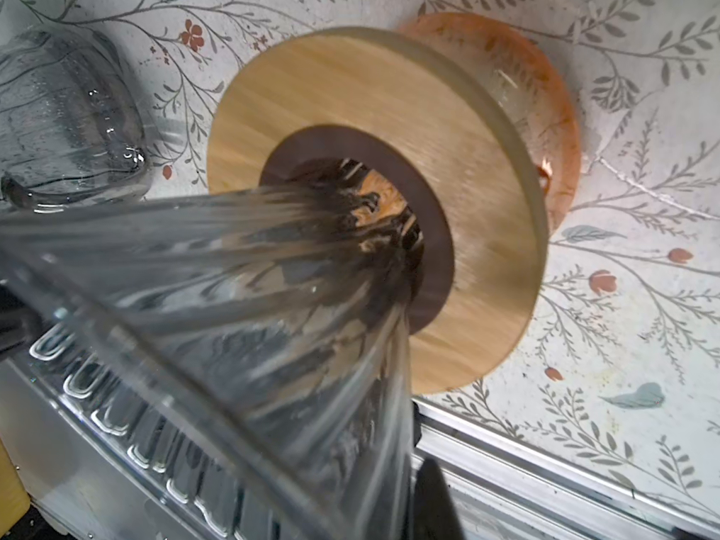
Q1. In this picture, how far from the camera is the spot at (612, 123) (cm)?
A1. 17.0 centimeters.

Q2. What's the distance to the spot at (624, 108) from the camera position (cm)?
A2. 16.5 centimeters.

Q3. I wonder if the spot at (302, 54) is further away from the camera than the spot at (88, 58).
A3. No.

Q4. Judging from the image, how far is the spot at (195, 32) from the spot at (302, 54) (cm)?
A4. 17.7 centimeters.

Q5. What distance separates the spot at (565, 66) from the camera (cm)?
A5. 16.8 centimeters.

